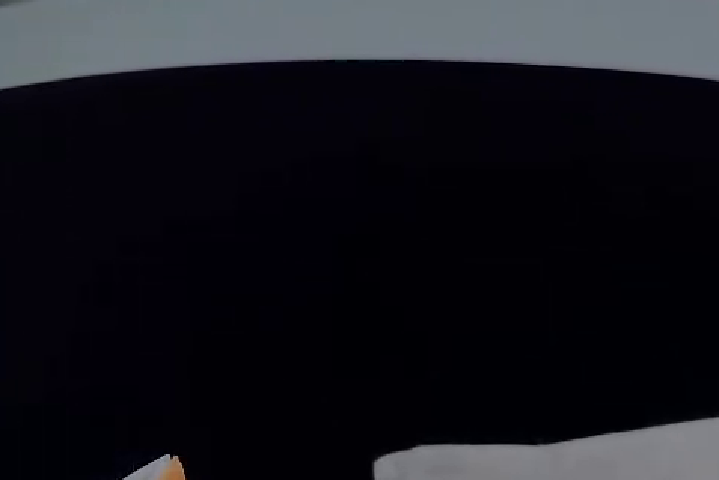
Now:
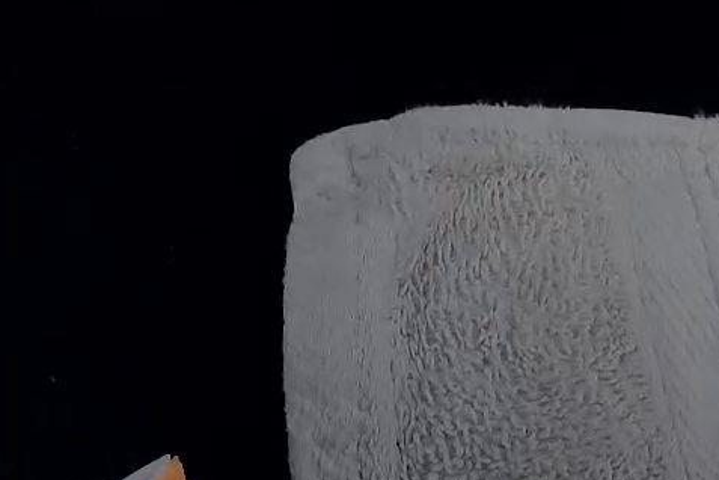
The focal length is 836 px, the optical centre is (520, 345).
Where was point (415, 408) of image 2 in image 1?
out of view
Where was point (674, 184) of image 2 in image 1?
[524, 473]
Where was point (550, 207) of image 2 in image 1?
out of view
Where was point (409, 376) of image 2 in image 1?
out of view
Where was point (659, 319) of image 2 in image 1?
out of view
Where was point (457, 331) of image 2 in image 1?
out of view
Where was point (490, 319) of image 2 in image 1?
out of view
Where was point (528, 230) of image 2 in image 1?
out of view
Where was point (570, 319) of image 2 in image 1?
out of view
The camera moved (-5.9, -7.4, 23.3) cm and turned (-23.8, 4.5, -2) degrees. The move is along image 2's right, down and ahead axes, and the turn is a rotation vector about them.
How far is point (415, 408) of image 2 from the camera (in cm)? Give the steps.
Same point in image 1: out of view, so can't triangulate
Estimated depth: about 12.9 cm
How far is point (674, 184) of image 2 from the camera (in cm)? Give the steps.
Same point in image 1: (524, 473)
Lens distortion: small
With the camera's turn undone = (524, 473) rotated by (23.8, -4.5, 2) degrees = (458, 118)
Shift in x = 458 - 674 = -216 px
Pixels from centre = 458 - 520 = -62 px
Depth = (focal length * move right - pixels from centre * move ahead) / shift = (836 * (-5.9) - (-62) * 23.3) / (-216) = (-4932.4 - (-1444.6)) / (-216) = -3487.8 / (-216) = 16.1 cm
